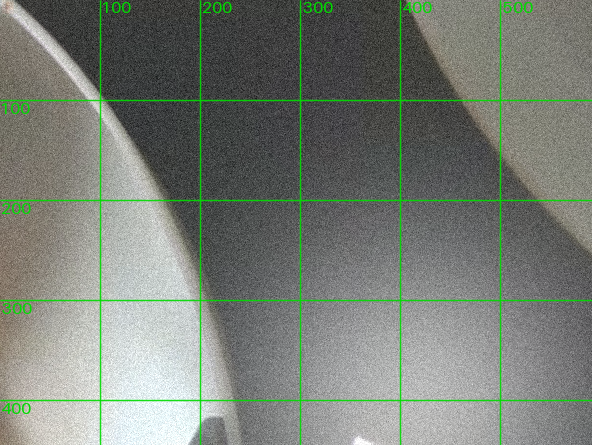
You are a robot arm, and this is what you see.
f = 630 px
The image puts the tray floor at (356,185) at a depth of 9.8 centimetres.
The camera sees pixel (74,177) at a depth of 10.7 centimetres.
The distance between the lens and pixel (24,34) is 10.4 centimetres.
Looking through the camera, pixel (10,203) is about 11.0 centimetres away.
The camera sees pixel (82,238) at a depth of 10.7 centimetres.
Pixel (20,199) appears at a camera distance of 11.0 centimetres.
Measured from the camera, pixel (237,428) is 9.9 centimetres away.
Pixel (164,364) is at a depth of 10.4 centimetres.
